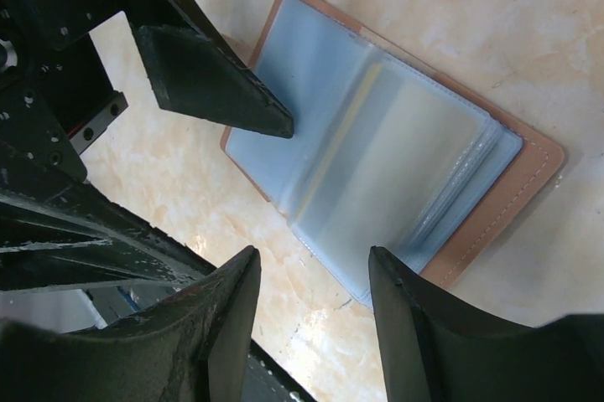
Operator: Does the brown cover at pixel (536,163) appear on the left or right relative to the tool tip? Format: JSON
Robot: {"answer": "right"}
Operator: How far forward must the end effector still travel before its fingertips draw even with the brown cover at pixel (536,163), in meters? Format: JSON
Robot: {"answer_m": 0.013}
